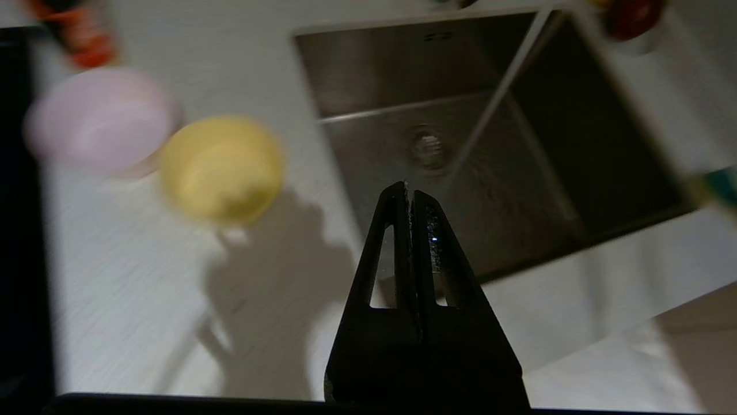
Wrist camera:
> Which side edge of the image is the yellow bowl at <221, 160> close to, left or right?
Left.
> Turning the picture 90 degrees clockwise into portrait, which half would hold the yellow bowl at <221, 160>, the bottom or top?
Top.
